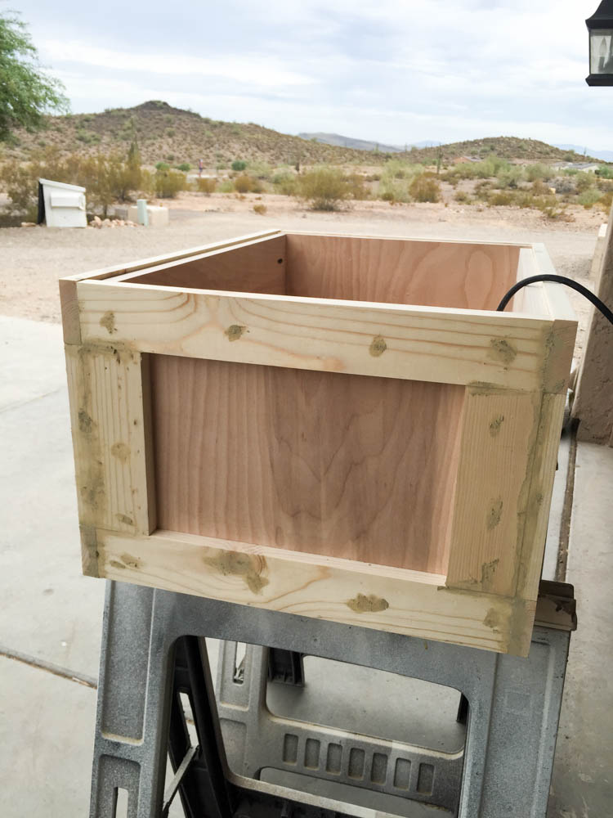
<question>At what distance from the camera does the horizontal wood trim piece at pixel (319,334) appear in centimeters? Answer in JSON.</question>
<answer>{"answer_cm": 128}</answer>
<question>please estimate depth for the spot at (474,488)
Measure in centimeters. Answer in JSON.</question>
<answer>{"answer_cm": 128}</answer>
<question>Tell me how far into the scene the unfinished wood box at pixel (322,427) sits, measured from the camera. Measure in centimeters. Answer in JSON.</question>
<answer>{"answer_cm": 133}</answer>
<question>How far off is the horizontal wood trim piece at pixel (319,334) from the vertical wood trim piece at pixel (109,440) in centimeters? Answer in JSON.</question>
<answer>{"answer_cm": 31}</answer>
